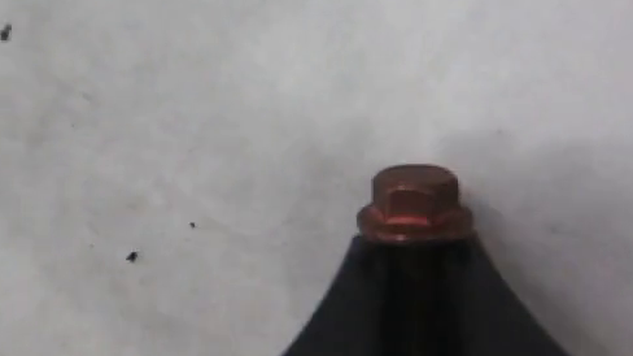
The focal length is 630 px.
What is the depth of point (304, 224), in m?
0.126
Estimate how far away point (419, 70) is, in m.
0.123
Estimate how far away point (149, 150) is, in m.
0.125
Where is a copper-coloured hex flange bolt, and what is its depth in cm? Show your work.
Location: (415, 207)
Opposite edges: (370, 204), (461, 204)
Apparent size = 461 - 370 = 91 px
True size ≈ 1.5 cm
Depth = focal length · true size / apparent size = 630 · 1.5 / 91 = 10.4 cm
